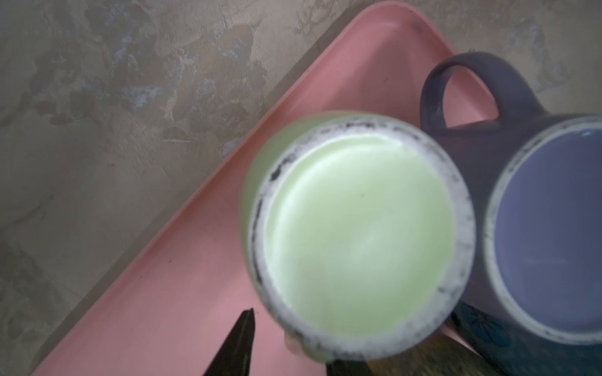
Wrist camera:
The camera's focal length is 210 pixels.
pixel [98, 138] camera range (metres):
0.15
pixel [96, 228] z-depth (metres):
0.16
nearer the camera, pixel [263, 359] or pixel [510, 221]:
pixel [510, 221]
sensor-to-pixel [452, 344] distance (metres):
0.13
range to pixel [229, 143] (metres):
0.16
